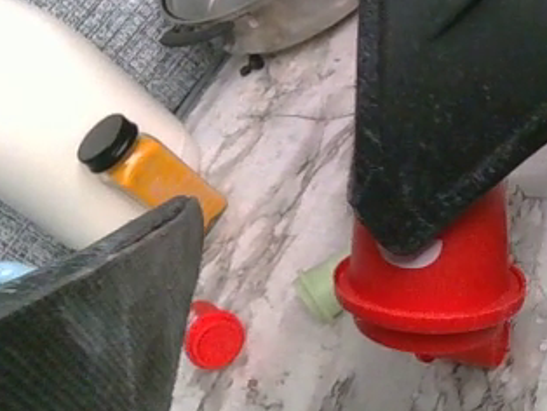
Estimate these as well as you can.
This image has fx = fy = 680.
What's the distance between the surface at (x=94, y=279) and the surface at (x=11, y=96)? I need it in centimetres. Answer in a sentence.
The distance separating the surface at (x=94, y=279) and the surface at (x=11, y=96) is roughly 41.3 cm.

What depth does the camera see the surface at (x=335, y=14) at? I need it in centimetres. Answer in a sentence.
The distance between the lens and the surface at (x=335, y=14) is 57.1 cm.

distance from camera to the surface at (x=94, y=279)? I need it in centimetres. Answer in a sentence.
The camera depth at the surface at (x=94, y=279) is 10.5 cm.

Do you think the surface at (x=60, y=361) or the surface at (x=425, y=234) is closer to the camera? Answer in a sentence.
Between the surface at (x=60, y=361) and the surface at (x=425, y=234), the lens is nearest to the surface at (x=60, y=361).

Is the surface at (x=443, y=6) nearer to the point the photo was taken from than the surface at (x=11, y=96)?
yes

